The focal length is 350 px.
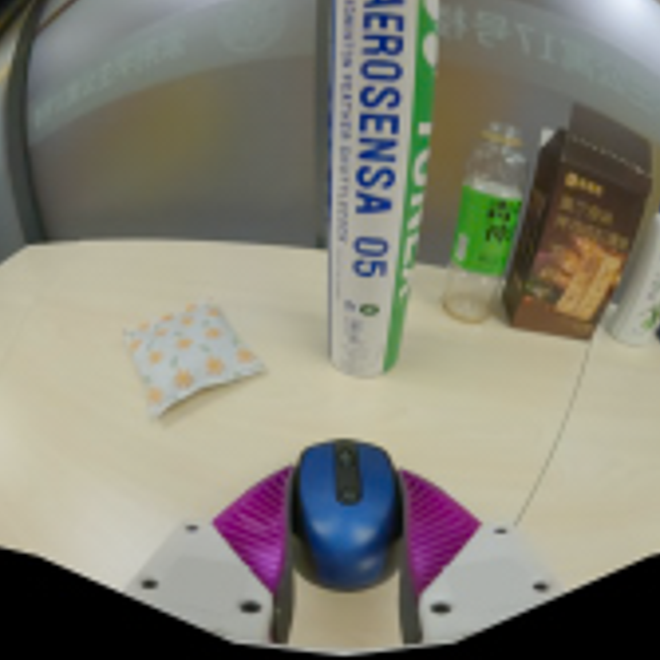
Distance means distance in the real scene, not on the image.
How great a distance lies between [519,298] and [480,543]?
0.999 ft

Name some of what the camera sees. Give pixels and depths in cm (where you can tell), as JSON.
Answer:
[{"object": "small patterned packet", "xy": [187, 361], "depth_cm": 27.3}, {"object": "brown box", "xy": [582, 227], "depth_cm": 25.5}, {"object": "cream table", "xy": [140, 456], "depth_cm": 22.7}, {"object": "thin white cable", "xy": [578, 389]}]

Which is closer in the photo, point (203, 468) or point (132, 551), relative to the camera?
point (132, 551)

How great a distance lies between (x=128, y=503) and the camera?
19.4 centimetres

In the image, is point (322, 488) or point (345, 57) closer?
point (322, 488)

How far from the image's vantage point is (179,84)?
446 millimetres

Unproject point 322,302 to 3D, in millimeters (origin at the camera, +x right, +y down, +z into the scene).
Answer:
(-9, -31, 381)

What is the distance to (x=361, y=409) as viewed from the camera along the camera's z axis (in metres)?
0.268

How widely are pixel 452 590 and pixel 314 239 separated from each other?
21.40 inches

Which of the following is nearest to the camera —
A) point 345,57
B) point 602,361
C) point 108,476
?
point 345,57

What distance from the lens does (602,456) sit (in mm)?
212

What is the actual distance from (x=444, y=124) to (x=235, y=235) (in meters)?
0.407

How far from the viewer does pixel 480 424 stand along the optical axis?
0.825ft

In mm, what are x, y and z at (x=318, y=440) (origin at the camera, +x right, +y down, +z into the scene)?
(-9, 81, 246)

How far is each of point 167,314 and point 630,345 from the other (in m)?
0.582

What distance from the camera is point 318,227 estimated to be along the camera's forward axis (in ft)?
1.684

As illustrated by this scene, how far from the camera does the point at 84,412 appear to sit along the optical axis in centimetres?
25.5

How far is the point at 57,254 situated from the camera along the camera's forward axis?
0.545m
